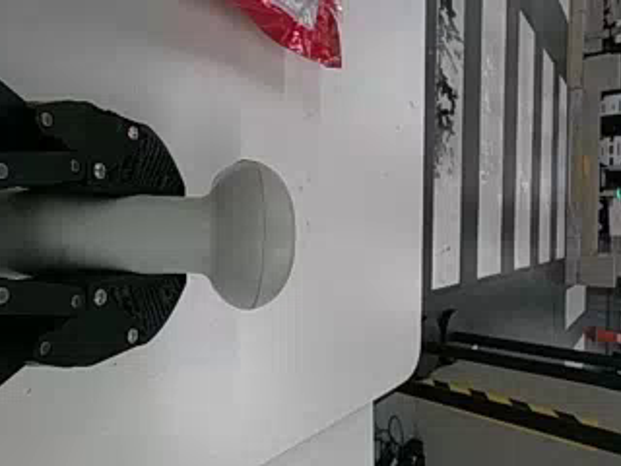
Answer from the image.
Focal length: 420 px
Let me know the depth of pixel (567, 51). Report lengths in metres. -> roughly 5.29 metres
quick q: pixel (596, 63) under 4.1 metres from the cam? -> no
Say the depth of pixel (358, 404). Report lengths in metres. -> roughly 0.41 metres
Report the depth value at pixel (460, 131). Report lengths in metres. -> roughly 2.59 metres
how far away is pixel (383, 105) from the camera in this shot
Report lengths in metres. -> roughly 0.44 metres
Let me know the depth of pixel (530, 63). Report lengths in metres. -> roughly 3.88 metres
